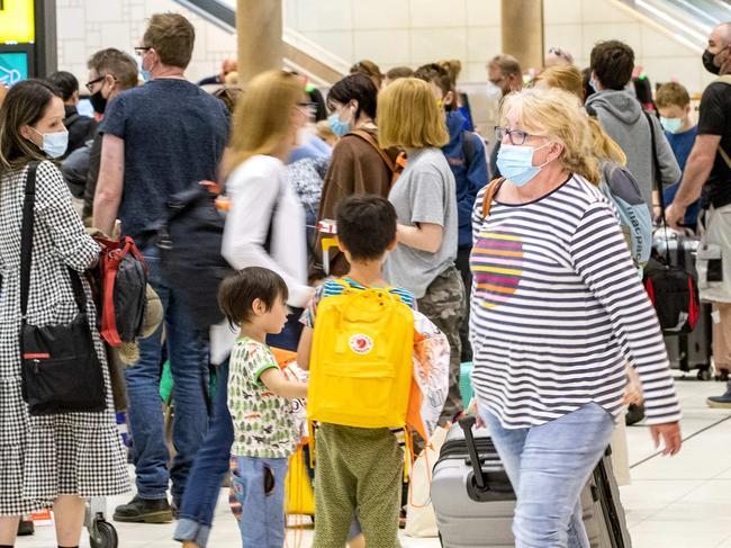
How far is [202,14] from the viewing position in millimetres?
33574

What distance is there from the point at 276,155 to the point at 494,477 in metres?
1.92

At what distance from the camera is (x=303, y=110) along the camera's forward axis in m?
9.52

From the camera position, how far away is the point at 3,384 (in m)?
9.43

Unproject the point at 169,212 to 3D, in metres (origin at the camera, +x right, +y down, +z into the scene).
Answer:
(-0.69, -0.22, 9.40)

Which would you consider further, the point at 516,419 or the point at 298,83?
the point at 298,83

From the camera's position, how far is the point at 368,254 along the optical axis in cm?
875

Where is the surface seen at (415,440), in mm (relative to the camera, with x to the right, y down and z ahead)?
(207, 688, 11087)

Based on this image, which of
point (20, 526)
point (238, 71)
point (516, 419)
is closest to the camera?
point (516, 419)

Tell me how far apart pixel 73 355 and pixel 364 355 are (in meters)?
1.38

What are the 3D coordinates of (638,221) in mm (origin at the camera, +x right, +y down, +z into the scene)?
(1017, -197, 10011)

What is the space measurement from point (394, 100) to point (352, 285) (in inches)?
92.0

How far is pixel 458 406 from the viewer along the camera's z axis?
1172 cm

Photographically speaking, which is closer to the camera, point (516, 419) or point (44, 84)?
point (516, 419)

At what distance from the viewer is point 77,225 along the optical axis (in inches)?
367

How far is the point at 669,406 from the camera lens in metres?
6.74

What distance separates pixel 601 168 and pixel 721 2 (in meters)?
18.9

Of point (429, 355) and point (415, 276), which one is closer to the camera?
point (429, 355)

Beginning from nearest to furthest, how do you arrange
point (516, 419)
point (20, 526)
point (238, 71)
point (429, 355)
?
point (516, 419), point (429, 355), point (20, 526), point (238, 71)

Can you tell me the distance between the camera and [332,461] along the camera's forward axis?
848 centimetres

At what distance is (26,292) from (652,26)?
22417 mm

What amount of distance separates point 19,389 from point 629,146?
15.4 ft

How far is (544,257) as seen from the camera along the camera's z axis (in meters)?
6.90
